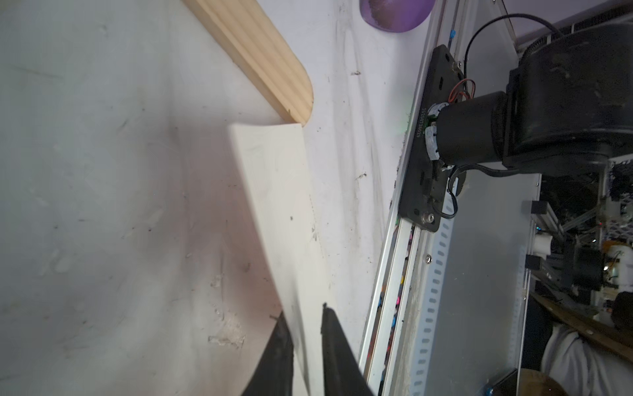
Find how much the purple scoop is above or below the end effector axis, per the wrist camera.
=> 13.3 cm up
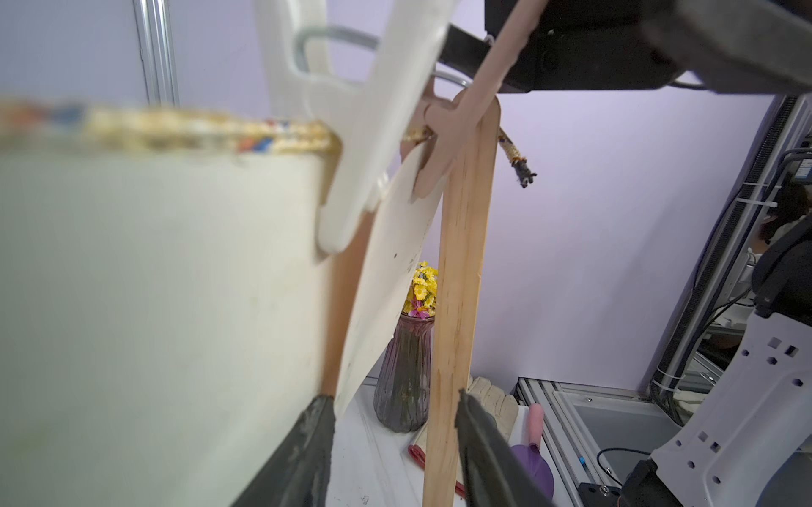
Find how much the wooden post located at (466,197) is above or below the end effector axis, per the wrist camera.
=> 3.8 cm up
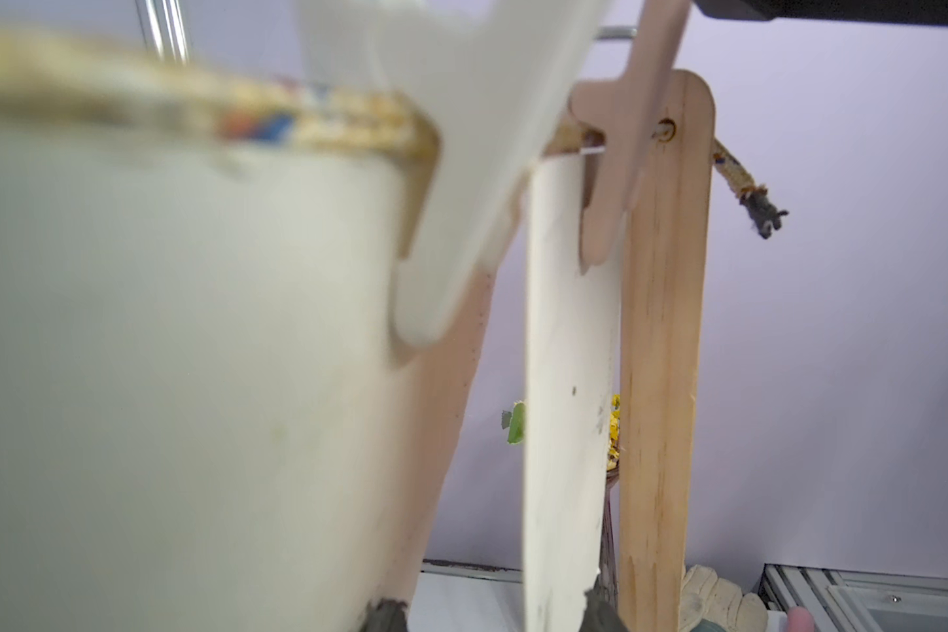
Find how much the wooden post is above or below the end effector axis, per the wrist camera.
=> 5.5 cm up
